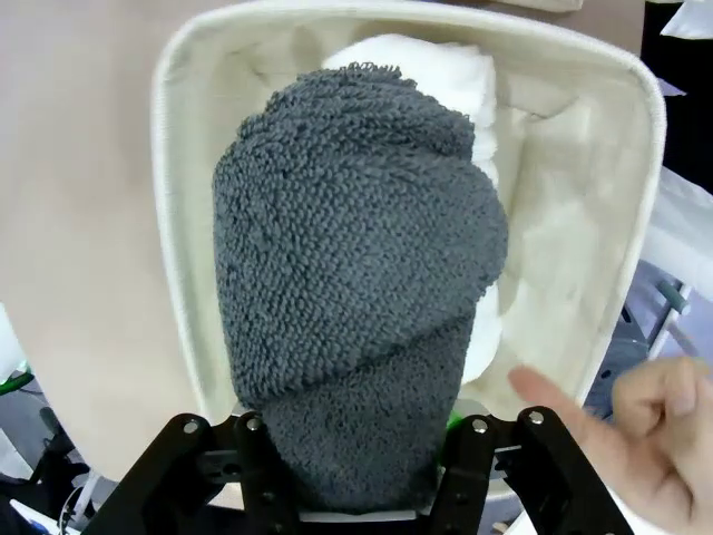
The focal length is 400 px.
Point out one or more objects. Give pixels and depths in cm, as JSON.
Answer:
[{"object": "white towel", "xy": [446, 83], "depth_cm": 15.7}, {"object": "grey towel", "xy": [355, 279], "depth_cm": 8.3}]

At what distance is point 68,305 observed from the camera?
326 millimetres

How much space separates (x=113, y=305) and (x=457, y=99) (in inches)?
13.01

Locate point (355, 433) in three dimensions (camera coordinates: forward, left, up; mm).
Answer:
(94, 0, -38)

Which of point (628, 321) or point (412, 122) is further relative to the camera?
point (628, 321)

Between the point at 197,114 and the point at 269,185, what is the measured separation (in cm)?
10.9

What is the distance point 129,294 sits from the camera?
0.317 metres

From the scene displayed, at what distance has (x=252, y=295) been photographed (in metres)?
0.086

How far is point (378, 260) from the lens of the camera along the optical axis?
83 millimetres

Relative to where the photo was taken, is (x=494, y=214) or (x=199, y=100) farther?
(x=199, y=100)

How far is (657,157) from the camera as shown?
14.3cm

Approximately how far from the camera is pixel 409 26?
0.140 metres

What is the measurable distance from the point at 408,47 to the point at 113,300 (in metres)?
0.319

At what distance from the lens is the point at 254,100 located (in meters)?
0.222

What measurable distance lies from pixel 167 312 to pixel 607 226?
337mm

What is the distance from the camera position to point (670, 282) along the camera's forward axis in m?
1.322

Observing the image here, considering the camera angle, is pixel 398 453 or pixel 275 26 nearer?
pixel 398 453

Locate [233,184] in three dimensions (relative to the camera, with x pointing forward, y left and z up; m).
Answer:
(0.084, 0.027, 0.020)
